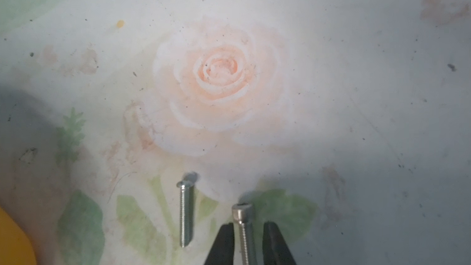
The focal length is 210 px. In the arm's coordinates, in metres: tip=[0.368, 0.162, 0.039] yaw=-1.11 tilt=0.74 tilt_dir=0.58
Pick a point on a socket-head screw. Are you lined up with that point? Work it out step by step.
Socket-head screw: pixel (243, 216)
Going straight down, the gripper lands at: (249, 220)
Gap right in the picture ≈ -0.004 m
Gap up in the picture ≈ 0.002 m
Picture right, in the arm's axes = (cos(yaw), sin(yaw)) = (cos(-1.11), sin(-1.11)) = (0.445, -0.896)
Picture up, in the arm's axes = (-sin(yaw), cos(yaw)) = (0.896, 0.445)
Move = gap right × picture right + gap up × picture up = -0.004 × (0.445, -0.896) + 0.002 × (0.896, 0.445) = (0.000, 0.004) m
Target = tip + move = (0.368, 0.162) + (0.000, 0.004) = (0.368, 0.166) m
Length of the move = √(0.000² + 0.004²) = 0.004 m
Lined up (within 0.02 m)? 0.004 < 0.02, so yes
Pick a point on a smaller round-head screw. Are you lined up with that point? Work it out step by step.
Smaller round-head screw: pixel (185, 212)
Going straight down, the gripper lands at: (249, 220)
Gap right in the picture ≈ -0.038 m
Gap up in the picture ≈ 0.002 m
Picture right, in the arm's axes = (cos(yaw), sin(yaw)) = (cos(-1.11), sin(-1.11)) = (0.445, -0.896)
Picture up, in the arm's axes = (-sin(yaw), cos(yaw)) = (0.896, 0.445)
Move = gap right × picture right + gap up × picture up = -0.038 × (0.445, -0.896) + 0.002 × (0.896, 0.445) = (-0.015, 0.035) m
Target = tip + move = (0.368, 0.162) + (-0.015, 0.035) = (0.353, 0.197) m
Length of the move = √((-0.015)² + 0.035²) = 0.038 m
Lined up (within 0.02 m)? 0.038 ≥ 0.02, so no
